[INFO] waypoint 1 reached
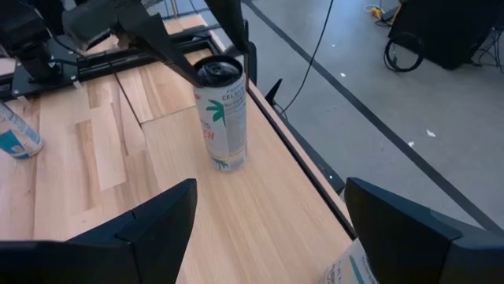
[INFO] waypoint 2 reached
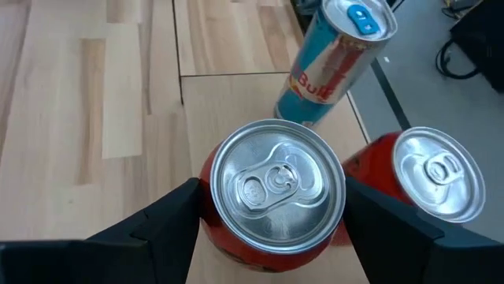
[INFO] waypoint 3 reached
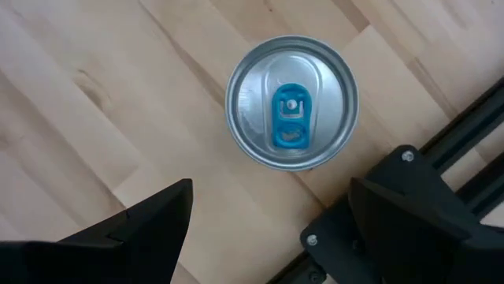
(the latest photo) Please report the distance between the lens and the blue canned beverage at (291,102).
Approximately 9.9cm.

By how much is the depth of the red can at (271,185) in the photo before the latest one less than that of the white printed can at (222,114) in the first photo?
18.2cm.

